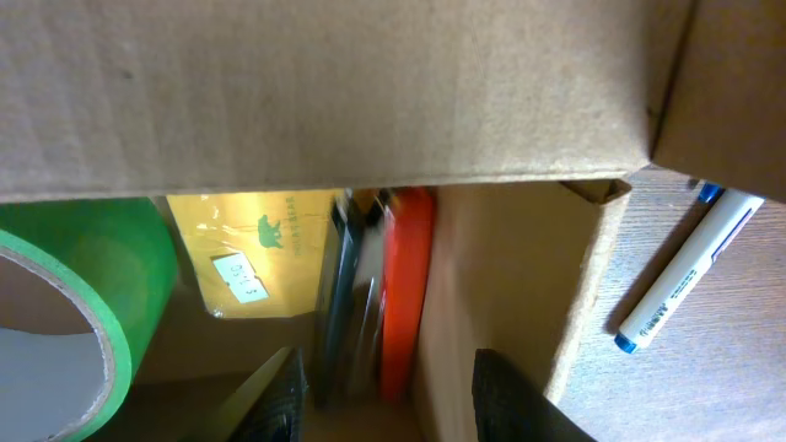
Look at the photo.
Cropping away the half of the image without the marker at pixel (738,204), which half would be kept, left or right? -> Right
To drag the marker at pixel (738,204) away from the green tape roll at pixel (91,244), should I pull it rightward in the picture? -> Yes
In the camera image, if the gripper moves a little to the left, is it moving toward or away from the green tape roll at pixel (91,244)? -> Toward
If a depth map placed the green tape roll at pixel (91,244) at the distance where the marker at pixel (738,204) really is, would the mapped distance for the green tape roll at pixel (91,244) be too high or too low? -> Too high
